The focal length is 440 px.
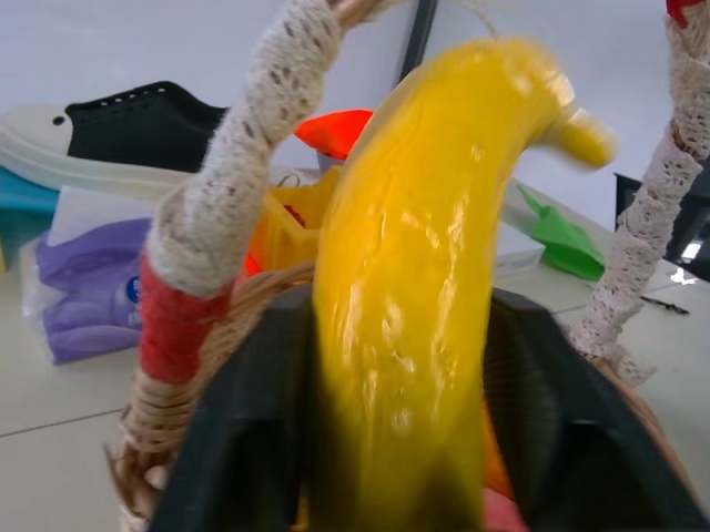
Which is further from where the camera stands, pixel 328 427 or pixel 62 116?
pixel 62 116

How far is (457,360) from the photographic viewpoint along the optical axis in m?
0.07

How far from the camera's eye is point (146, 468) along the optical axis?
113mm

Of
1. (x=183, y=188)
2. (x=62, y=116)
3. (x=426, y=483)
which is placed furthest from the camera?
(x=62, y=116)

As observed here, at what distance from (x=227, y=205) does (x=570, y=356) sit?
6.5cm

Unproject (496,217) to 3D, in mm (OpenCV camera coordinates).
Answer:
(26, -9, 79)

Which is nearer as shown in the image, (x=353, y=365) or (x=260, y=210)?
(x=353, y=365)

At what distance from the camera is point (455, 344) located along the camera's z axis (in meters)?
0.07

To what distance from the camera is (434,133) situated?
8.1 centimetres

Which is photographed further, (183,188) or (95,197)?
(95,197)

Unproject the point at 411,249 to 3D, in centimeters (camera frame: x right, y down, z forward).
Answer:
(0.9, -0.3, 7.0)

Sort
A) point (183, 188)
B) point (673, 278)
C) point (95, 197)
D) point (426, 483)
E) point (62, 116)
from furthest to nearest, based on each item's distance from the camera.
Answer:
point (673, 278), point (62, 116), point (95, 197), point (183, 188), point (426, 483)

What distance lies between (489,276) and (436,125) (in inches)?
1.19

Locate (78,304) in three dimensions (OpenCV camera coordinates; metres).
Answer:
(-0.165, 0.021, 0.259)

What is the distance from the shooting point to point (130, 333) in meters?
0.28

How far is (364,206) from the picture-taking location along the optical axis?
78 mm

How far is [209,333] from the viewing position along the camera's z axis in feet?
0.34

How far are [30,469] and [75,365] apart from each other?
2.79 inches

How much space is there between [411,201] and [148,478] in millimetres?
98

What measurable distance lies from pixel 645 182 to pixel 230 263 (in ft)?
0.53

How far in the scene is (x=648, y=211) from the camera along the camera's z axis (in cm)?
17.0

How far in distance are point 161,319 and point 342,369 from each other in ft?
0.17

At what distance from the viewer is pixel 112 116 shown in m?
0.41
